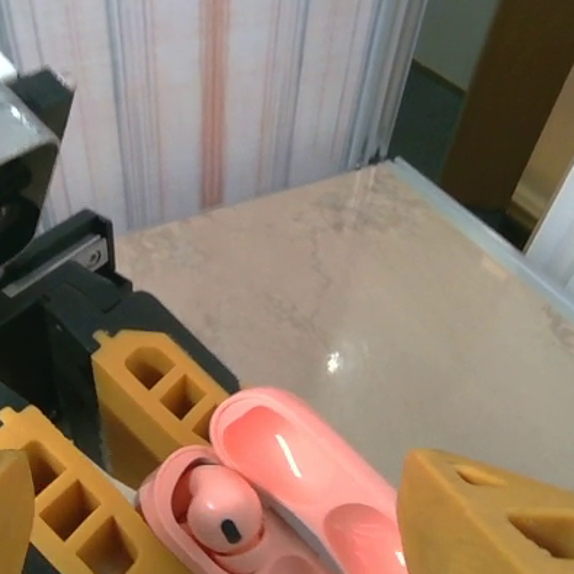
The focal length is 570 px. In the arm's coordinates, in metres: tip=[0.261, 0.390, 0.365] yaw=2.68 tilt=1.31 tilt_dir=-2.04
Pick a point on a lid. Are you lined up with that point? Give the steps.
Lid: at (271, 439)
Where the gripper would land if it went straight down: (211, 542)
Gap right in the picture ≈ 0.012 m
Gap up in the picture ≈ 0.018 m
Picture right, in the arm's axes = (cos(yaw), sin(yaw)) = (cos(2.68), sin(2.68)) = (-0.895, 0.445)
Picture up, in the arm's axes = (-sin(yaw), cos(yaw)) = (-0.445, -0.895)
Move = gap right × picture right + gap up × picture up = 0.012 × (-0.895, 0.445) + 0.018 × (-0.445, -0.895) = (-0.019, -0.011) m
New position = tip + move = (0.261, 0.390) + (-0.019, -0.011) = (0.242, 0.379) m
Length of the move = √((-0.019)² + (-0.011)²) = 0.022 m
Lined up (within 0.02 m)? 0.022 ≥ 0.02, so no
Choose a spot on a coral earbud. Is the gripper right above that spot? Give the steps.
Coral earbud: at (225, 509)
Where the gripper would land if it went straight down: (211, 542)
Gap right in the picture ≈ 0.003 m
Gap up in the picture ≈ 0.005 m
Picture right, in the arm's axes = (cos(yaw), sin(yaw)) = (cos(2.68), sin(2.68)) = (-0.895, 0.445)
Picture up, in the arm's axes = (-sin(yaw), cos(yaw)) = (-0.445, -0.895)
Move = gap right × picture right + gap up × picture up = 0.003 × (-0.895, 0.445) + 0.005 × (-0.445, -0.895) = (-0.005, -0.003) m
New position = tip + move = (0.261, 0.390) + (-0.005, -0.003) = (0.256, 0.387) m
Length of the move = √((-0.005)² + (-0.003)²) = 0.006 m
Lined up (within 0.02 m)? 0.006 < 0.02, so yes
